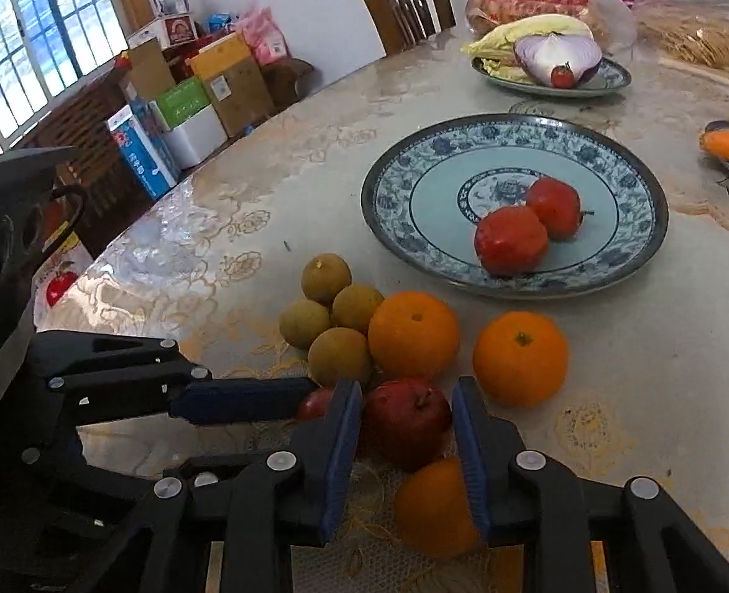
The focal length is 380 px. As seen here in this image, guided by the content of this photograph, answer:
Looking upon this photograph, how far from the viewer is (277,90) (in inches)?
62.07

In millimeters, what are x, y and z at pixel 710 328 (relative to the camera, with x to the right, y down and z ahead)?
(161, 16, 124)

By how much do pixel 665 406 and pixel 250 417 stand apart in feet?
0.543

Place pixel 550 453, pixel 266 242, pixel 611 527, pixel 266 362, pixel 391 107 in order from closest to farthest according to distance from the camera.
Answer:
pixel 611 527 → pixel 550 453 → pixel 266 362 → pixel 266 242 → pixel 391 107

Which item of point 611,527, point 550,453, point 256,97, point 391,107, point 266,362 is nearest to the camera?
point 611,527

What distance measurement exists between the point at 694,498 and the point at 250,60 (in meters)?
1.903

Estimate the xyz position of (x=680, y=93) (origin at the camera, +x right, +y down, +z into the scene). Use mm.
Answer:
(357, -238, 280)

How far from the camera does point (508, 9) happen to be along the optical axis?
1.396ft

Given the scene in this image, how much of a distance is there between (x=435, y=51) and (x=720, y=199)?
1.424 feet

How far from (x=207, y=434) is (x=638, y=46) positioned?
0.712 m

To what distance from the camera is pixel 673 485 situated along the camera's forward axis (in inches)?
3.67

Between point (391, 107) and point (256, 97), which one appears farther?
point (256, 97)

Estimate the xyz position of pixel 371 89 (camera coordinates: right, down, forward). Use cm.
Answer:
(0.3, -23.4, 38.9)

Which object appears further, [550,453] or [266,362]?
[266,362]

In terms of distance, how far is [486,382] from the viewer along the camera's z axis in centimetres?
12.7

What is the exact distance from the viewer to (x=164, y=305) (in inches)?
8.95

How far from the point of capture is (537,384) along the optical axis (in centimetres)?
11.6

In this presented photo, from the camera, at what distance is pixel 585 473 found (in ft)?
0.360

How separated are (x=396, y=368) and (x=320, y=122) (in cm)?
30.3

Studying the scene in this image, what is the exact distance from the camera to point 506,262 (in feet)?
0.497

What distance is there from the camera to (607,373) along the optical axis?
131mm

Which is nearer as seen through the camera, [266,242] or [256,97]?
[266,242]

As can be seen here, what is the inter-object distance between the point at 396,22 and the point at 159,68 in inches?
48.19
